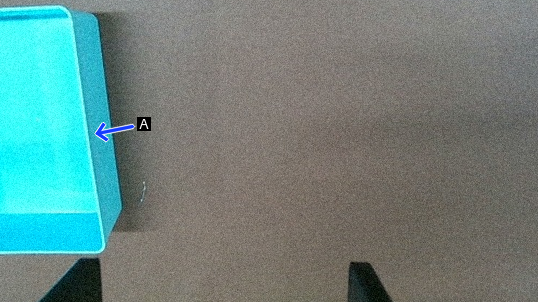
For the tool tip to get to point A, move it 197 millimeters left, 18 millimeters up and 398 millimeters forward.
